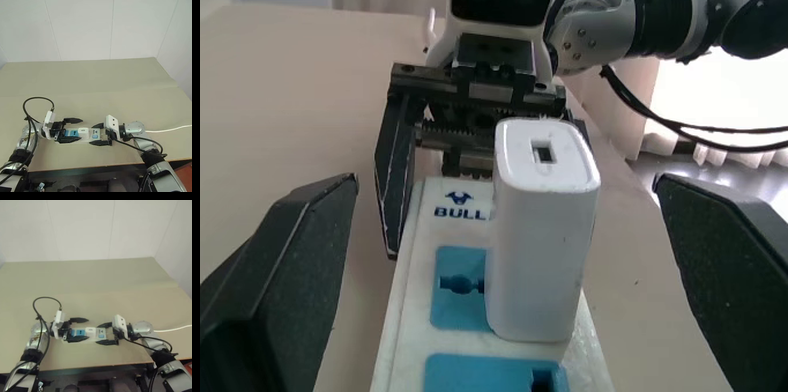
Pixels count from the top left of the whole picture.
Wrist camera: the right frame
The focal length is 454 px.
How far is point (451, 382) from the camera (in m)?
0.107
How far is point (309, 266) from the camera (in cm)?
7.4
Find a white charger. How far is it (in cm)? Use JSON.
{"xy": [544, 224], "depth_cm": 10.7}
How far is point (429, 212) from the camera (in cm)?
16.8
